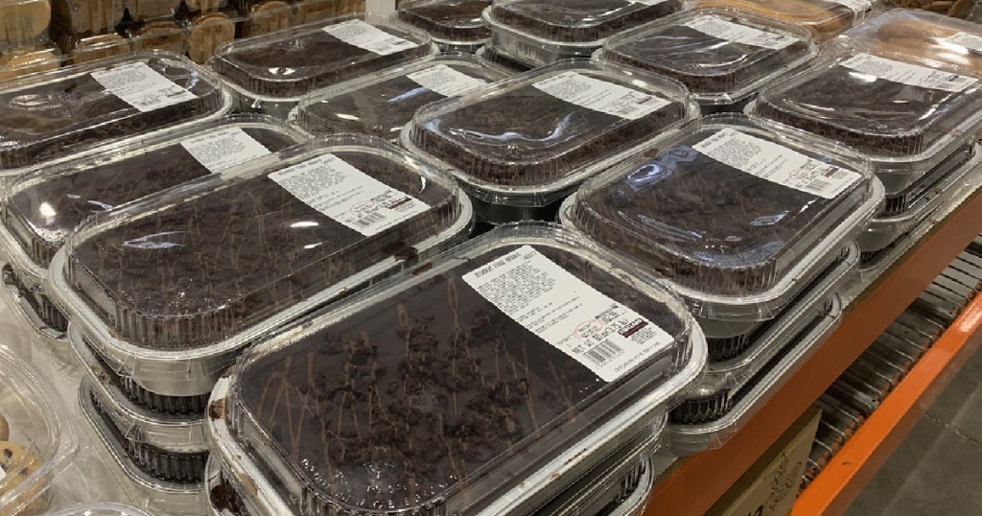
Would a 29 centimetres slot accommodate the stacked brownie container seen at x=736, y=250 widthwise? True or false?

True

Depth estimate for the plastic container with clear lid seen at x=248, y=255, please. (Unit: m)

Approximately 0.805 metres

